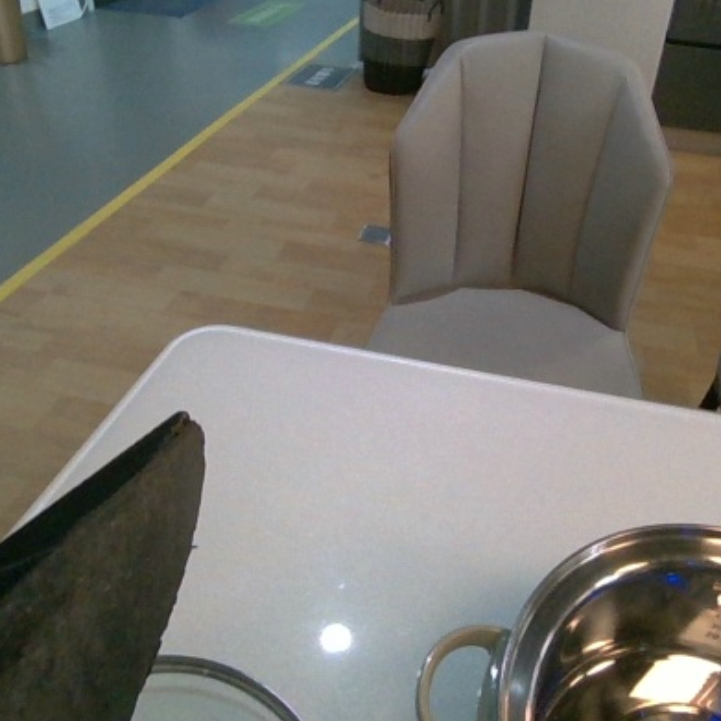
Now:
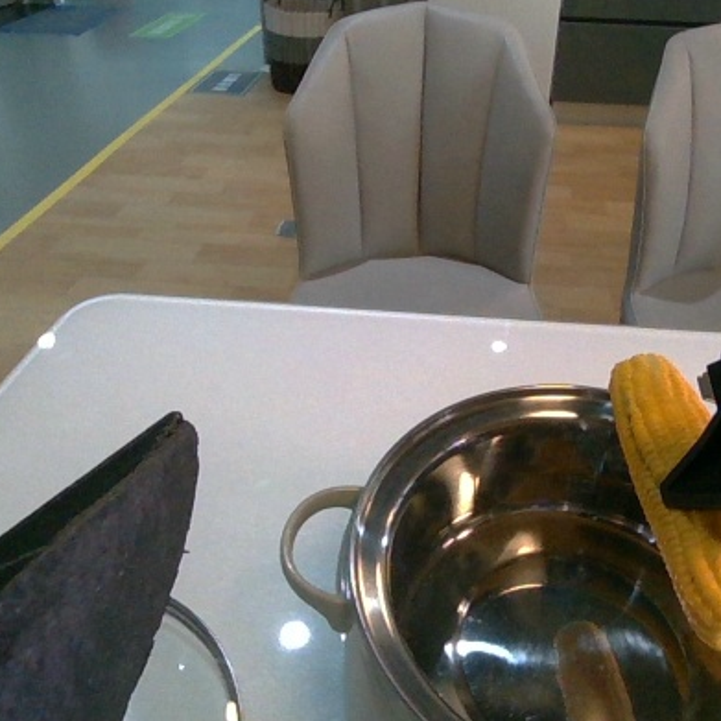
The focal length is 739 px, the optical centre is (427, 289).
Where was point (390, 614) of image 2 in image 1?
out of view
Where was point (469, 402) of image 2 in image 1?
[613, 539]
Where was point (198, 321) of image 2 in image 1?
[304, 364]
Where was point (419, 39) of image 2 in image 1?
[535, 72]
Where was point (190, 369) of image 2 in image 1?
[296, 418]
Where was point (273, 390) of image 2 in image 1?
[379, 451]
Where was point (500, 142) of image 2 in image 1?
[610, 184]
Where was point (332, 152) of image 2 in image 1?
[436, 177]
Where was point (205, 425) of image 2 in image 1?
[310, 484]
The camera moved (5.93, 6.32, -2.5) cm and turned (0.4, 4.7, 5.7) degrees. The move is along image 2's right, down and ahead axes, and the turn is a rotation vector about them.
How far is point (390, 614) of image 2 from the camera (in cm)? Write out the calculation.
Same point in image 1: out of view, so can't triangulate
Estimated depth ≈ 32.5 cm
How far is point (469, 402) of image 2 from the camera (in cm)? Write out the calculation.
Same point in image 1: (613, 539)
Lens distortion: small
Corrected for the turn = (613, 539) rotated by (-0.4, -4.7, -5.7) degrees = (574, 524)
Parallax in y = 524 − 402 = 122 px
Pixels from centre = 524 − 289 = 235 px
Depth = (focal length × move down − pixels from centre × move ahead) ÷ parallax = (739 × 6.32 − 235 × (-2.5)) ÷ 122 = (4670.48 − (-587.5)) ÷ 122 = 5257.98 ÷ 122 = 43.1 cm
